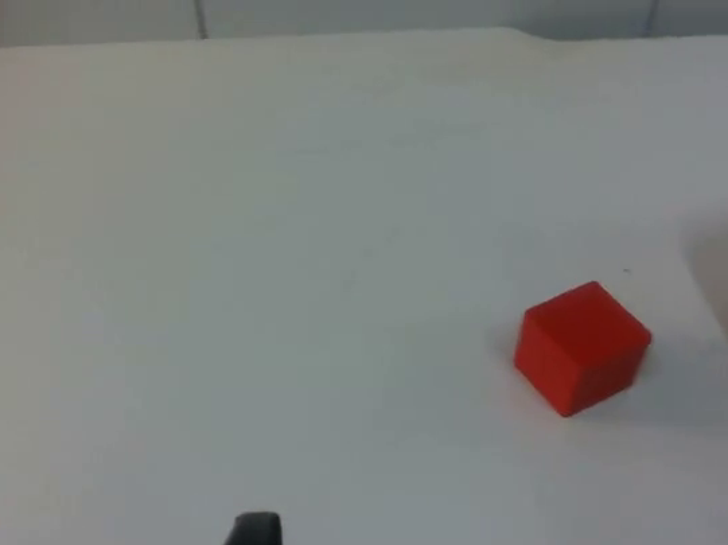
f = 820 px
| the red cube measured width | 0.064 metres |
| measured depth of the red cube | 0.444 metres |
